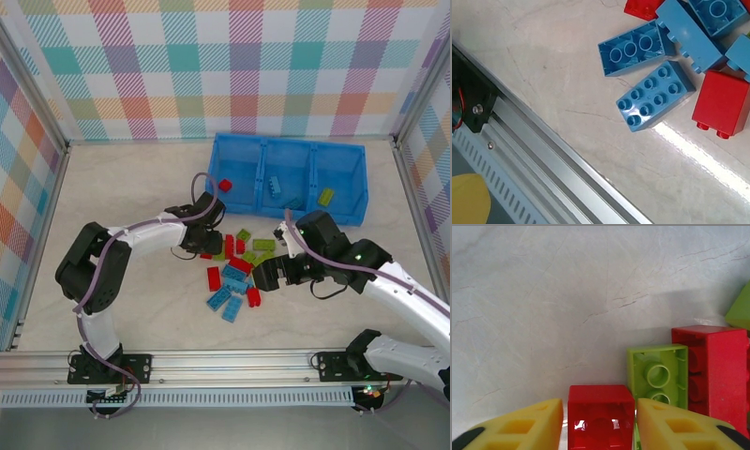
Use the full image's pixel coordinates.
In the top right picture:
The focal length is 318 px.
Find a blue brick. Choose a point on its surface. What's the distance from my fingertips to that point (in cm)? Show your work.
Where the fingertips would meet: pixel (644, 189), depth ≈ 9.3 cm
Blue brick: pixel (655, 95), depth ≈ 25.9 cm
Forward = object depth − fingertip depth = 25.9 − 9.3 = 16.6 cm
Right of the fingertips ≈ 1.2 cm
Down from the fingertips ≈ -1.4 cm
Distance = √(forward² + right² + down²) = √(16.6² + 1.2² + (-1.4)²) = 16.7 cm
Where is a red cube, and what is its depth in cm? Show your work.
Pixel: (724, 103)
Edges: (715, 129), (732, 76)
Apparent size = √((732 − 715)² + (129 − 76)²) = 56 px
True size ≈ 3.9 cm
Distance = focal length × true size ÷ apparent size = 318 × 3.9 ÷ 56 = 22.1 cm
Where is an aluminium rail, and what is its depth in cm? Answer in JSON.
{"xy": [546, 149], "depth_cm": 35.4}
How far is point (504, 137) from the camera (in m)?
0.39
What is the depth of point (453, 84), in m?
0.42
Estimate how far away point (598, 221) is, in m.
0.31
